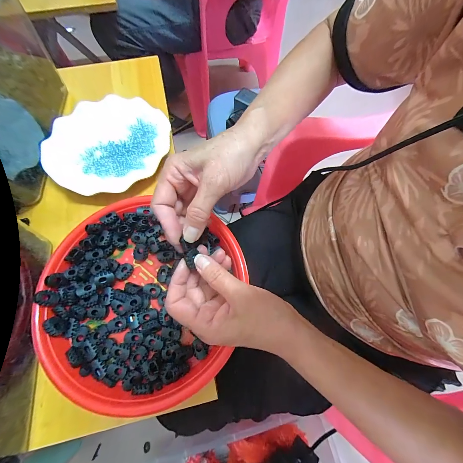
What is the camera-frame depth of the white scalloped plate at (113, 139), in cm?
34.8
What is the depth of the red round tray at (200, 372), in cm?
26.7
